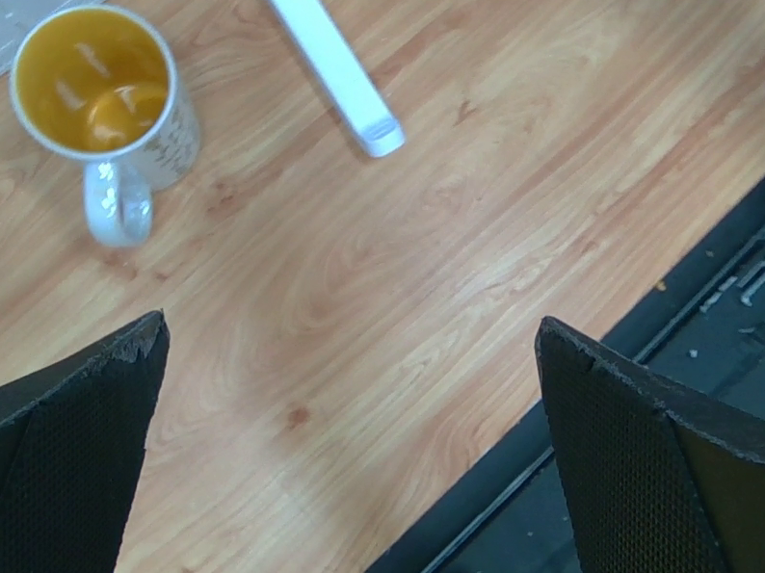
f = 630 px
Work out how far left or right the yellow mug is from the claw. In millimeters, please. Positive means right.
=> -174
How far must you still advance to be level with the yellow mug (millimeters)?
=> 268
